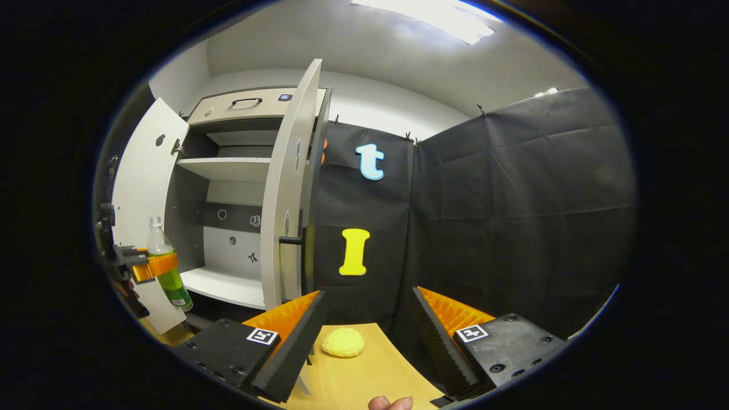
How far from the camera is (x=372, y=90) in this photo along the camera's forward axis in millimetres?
1575

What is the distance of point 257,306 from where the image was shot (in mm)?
371

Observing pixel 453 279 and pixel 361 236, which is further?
pixel 361 236

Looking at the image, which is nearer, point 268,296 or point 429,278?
point 268,296

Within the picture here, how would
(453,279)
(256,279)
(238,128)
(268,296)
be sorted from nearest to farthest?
1. (268,296)
2. (238,128)
3. (256,279)
4. (453,279)

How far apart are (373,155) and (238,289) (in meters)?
1.16

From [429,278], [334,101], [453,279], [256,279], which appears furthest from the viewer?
[334,101]

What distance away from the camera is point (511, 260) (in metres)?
0.55

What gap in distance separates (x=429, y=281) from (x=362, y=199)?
28.17 inches

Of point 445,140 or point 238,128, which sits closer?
point 238,128

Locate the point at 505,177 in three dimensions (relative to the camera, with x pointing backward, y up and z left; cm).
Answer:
(-64.9, 16.5, -64.3)

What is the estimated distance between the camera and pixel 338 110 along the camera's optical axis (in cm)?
132.9

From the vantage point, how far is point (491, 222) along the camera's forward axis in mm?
693

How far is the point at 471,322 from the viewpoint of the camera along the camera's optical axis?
0.07 meters

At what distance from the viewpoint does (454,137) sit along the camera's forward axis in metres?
0.99

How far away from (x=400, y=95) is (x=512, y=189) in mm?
1794

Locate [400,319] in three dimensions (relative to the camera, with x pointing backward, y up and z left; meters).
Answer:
(-1.086, -0.911, -0.253)

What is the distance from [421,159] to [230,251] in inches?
54.05

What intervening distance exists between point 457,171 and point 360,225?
2.275 feet

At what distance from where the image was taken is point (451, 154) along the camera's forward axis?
39.36 inches

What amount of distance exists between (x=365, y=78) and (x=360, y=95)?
487 mm

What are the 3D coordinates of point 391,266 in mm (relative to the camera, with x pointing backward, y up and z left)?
(-1181, -445, -176)

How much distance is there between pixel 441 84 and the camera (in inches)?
63.27
